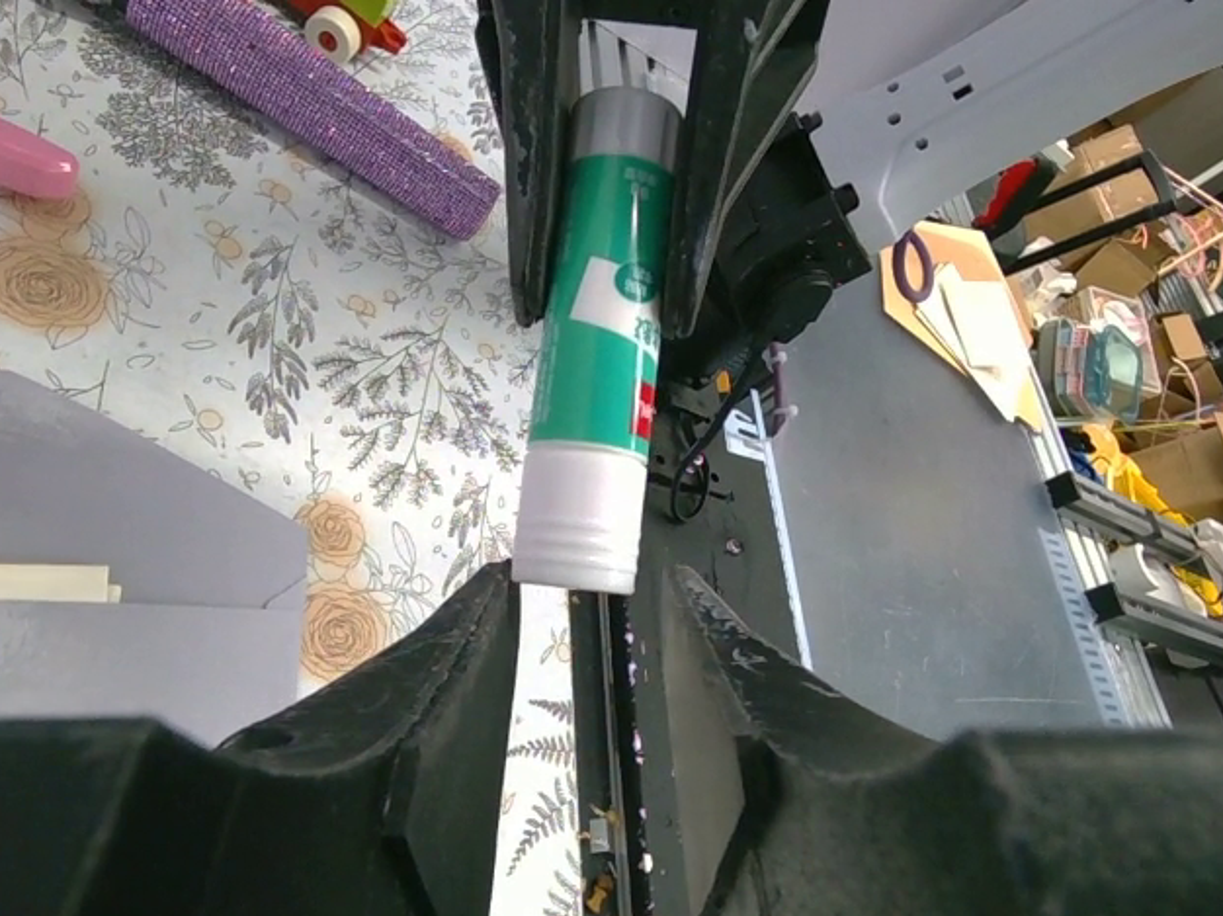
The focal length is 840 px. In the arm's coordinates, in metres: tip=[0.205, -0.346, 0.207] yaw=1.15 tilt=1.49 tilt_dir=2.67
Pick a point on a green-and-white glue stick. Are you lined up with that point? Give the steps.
Green-and-white glue stick: at (590, 333)
Going straight down, the gripper lands at: (275, 801)
Gap right in the image: about -0.022 m (as if seen from straight overhead; perspective puts the point's pixel right of the landing spot)
Gap up in the image: about 0.023 m
Image right, in the arm's axes = (cos(yaw), sin(yaw)) = (cos(1.15), sin(1.15)) = (0.408, 0.913)
Image up, in the arm's axes = (-sin(yaw), cos(yaw)) = (-0.913, 0.408)
Move = gap right * image right + gap up * image up = -0.022 * (0.408, 0.913) + 0.023 * (-0.913, 0.408) = (-0.030, -0.011) m
Goal = tip + move = (0.205, -0.346) + (-0.030, -0.011) = (0.175, -0.357) m
Length of the move = sqrt((-0.030)^2 + (-0.011)^2) = 0.032 m
Lined up (within 0.02 m)? 0.032 >= 0.02, so no
